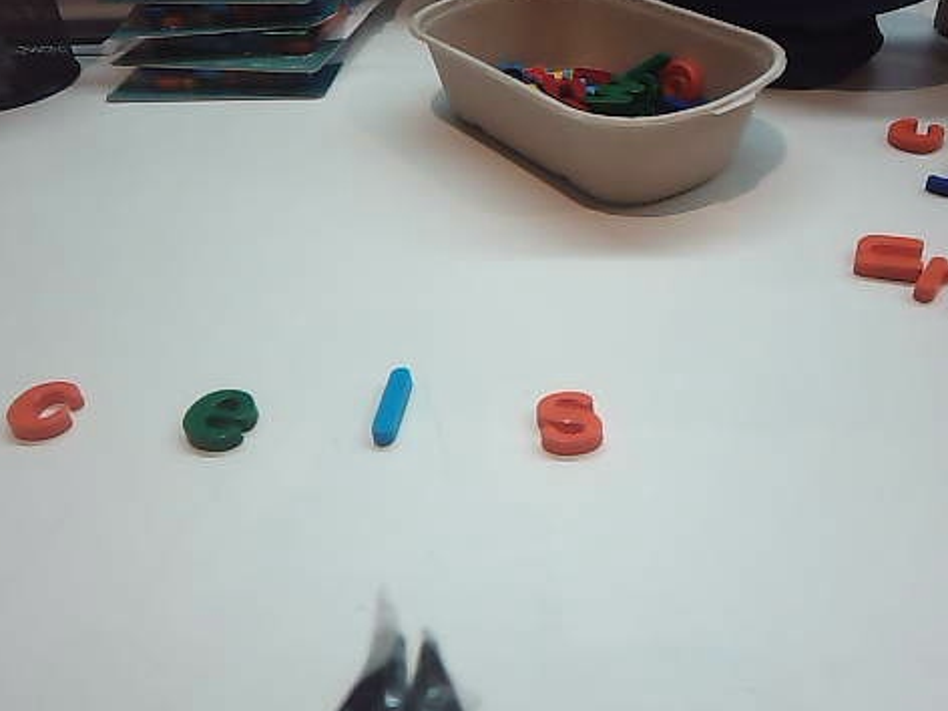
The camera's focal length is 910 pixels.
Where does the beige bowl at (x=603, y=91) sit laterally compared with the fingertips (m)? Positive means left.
-0.055
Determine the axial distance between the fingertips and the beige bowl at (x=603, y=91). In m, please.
0.373
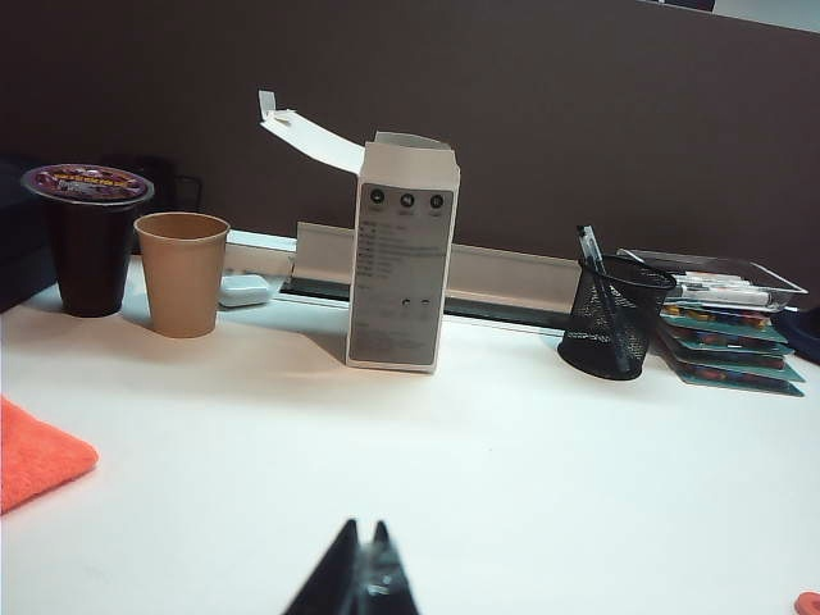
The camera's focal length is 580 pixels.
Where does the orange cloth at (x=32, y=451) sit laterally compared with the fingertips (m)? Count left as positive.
0.220
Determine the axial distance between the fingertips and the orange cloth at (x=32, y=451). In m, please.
0.191
